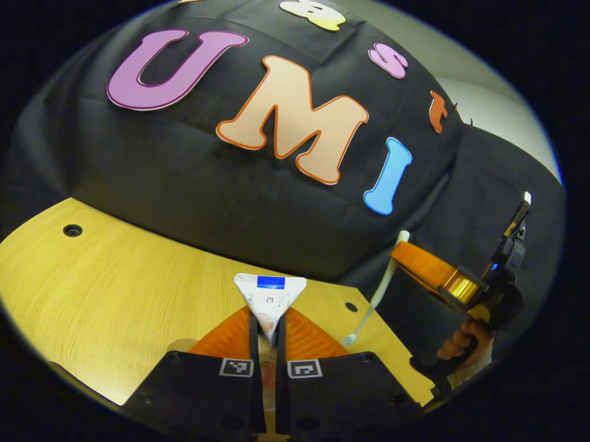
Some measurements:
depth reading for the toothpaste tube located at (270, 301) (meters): 0.112
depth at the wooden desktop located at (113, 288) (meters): 0.202
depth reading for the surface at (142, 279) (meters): 0.267
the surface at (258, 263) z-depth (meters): 0.573
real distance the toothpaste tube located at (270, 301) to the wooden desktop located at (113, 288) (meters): 0.306
